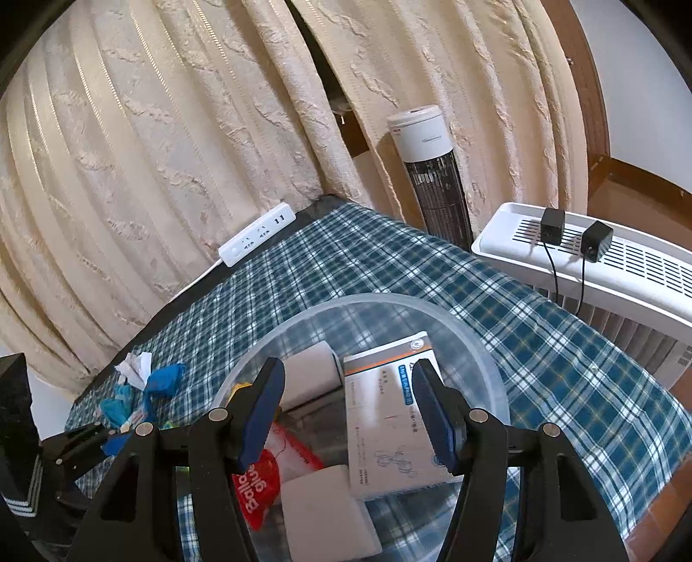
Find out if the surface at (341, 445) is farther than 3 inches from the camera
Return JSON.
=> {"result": true}
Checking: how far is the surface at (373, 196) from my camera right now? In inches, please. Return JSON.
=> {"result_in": 22.8}
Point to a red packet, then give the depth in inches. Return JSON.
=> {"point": [260, 484], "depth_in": 5.4}
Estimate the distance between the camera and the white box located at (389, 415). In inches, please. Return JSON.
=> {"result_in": 5.5}
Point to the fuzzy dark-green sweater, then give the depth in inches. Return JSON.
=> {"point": null, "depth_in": null}
